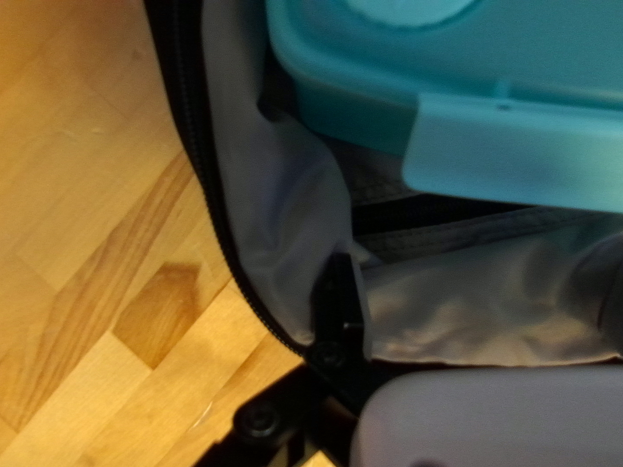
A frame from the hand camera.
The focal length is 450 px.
the surface at [197, 276] camera range ... 0.20m
farther of the surface at [467, 238] and the surface at [370, 73] ... the surface at [467, 238]
the surface at [120, 94] camera distance ... 0.21m
measured depth of the surface at [63, 104] ... 0.21m
estimated depth of the surface at [218, 426] ... 0.20m
estimated 3D distance, the surface at [197, 276] to the surface at [61, 181] ... 0.08m
the surface at [61, 181] depth estimate ... 0.21m
d(the surface at [218, 426], the surface at [120, 94]) ... 0.16m
